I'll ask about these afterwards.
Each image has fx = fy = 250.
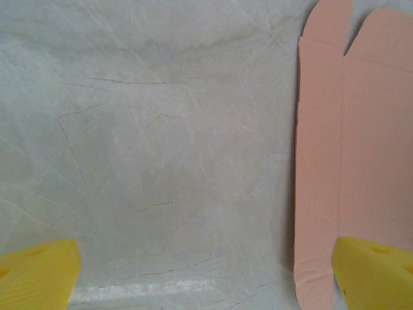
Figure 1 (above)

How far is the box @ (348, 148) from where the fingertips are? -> Roughly 0.140 m
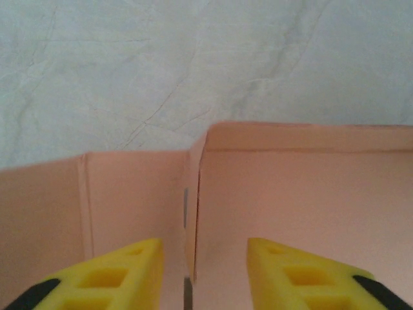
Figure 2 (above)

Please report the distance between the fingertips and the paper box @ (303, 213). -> Roughly 0.081 m
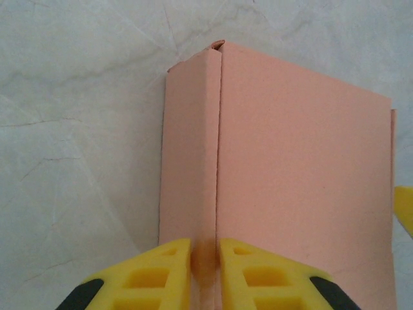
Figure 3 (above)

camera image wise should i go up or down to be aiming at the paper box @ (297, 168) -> Up
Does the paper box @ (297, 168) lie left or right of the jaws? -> Right
